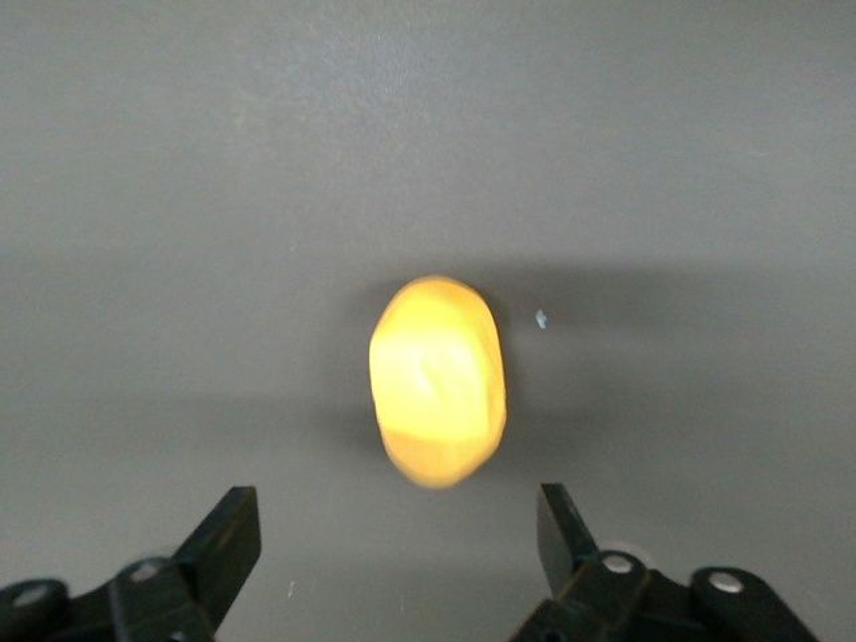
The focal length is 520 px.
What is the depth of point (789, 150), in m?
0.232
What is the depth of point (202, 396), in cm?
27.9
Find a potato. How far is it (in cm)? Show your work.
Position in the image: (438, 380)
Edge pixels: (424, 277), (450, 486)
Span in pixels = sqrt((450 - 424)**2 + (486 - 277)**2) = 211 px
Actual span ~ 9.5 cm
Depth = focal length * actual span / span in pixels = 520 * 9.5 / 211 = 23.4 cm
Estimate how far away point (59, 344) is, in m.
0.275
